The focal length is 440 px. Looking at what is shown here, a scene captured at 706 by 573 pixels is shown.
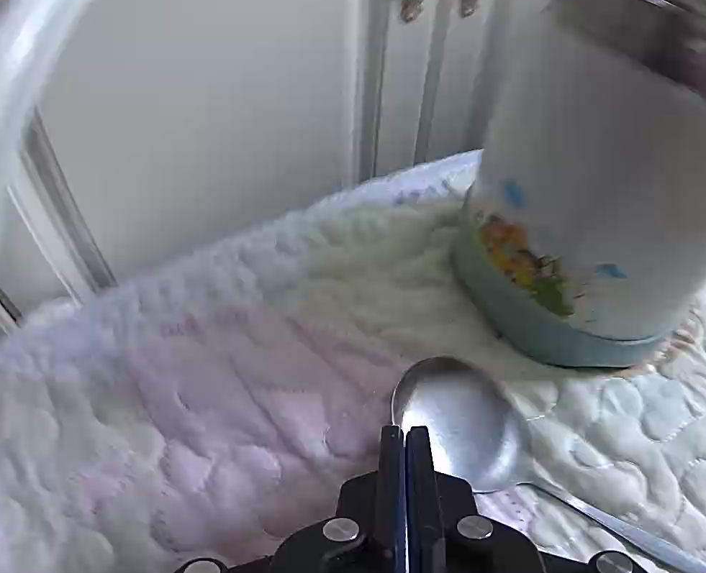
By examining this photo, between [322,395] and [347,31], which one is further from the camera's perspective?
[347,31]

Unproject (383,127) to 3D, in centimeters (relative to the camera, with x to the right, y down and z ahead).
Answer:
(2.8, -16.2, 43.1)

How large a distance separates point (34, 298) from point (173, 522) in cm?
29.1

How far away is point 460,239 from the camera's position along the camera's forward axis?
17.9cm

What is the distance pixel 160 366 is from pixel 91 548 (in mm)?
70

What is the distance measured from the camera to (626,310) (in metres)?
0.124

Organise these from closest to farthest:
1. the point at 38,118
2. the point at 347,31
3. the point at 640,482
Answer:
the point at 640,482 < the point at 38,118 < the point at 347,31

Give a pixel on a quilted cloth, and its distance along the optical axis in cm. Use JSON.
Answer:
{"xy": [137, 429], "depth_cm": 13.2}

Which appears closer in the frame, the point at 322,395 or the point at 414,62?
the point at 322,395

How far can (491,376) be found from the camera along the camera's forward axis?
0.489ft

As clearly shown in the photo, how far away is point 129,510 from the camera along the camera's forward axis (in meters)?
0.115

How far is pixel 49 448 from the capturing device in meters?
0.125

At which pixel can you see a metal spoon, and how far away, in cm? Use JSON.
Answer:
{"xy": [461, 439], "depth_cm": 13.1}

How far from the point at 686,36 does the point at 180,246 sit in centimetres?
38.5

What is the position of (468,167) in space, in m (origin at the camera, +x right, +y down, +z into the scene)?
(0.061, -0.066, 0.231)

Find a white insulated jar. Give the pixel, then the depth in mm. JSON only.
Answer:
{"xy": [627, 154], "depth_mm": 94}

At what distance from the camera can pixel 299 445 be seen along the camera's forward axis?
133mm

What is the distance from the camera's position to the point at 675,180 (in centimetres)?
9.0

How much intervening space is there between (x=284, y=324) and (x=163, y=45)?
22.4cm

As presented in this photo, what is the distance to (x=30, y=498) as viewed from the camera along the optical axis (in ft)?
0.370
